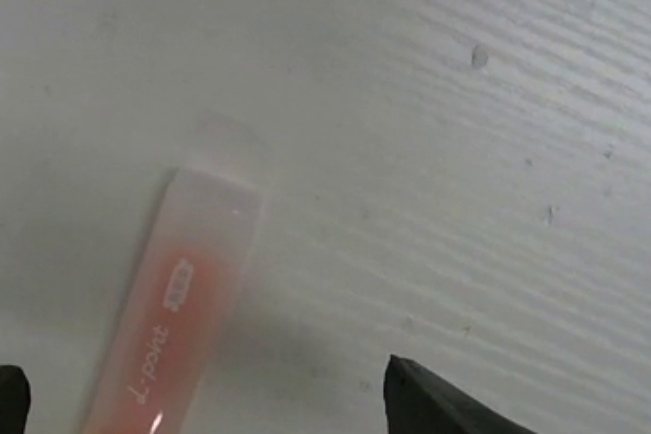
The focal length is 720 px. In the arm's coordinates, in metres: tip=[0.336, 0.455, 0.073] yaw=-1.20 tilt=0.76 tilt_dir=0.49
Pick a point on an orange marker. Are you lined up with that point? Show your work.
Orange marker: pixel (183, 290)
Going straight down, the gripper lands at: (227, 343)
Error right in the picture ≈ -0.010 m
Error up in the picture ≈ 0.015 m
Picture right, in the arm's axes = (cos(yaw), sin(yaw)) = (cos(-1.20), sin(-1.20)) = (0.362, -0.932)
Picture up, in the arm's axes = (-sin(yaw), cos(yaw)) = (0.932, 0.362)
Move = error right · picture right + error up · picture up = -0.010 · (0.362, -0.932) + 0.015 · (0.932, 0.362) = (0.010, 0.015) m
New position = tip + move = (0.336, 0.455) + (0.010, 0.015) = (0.346, 0.470) m
Distance to move = √(0.010² + 0.015²) = 0.018 m
Lined up (within 0.02 m)? 0.018 < 0.02, so yes
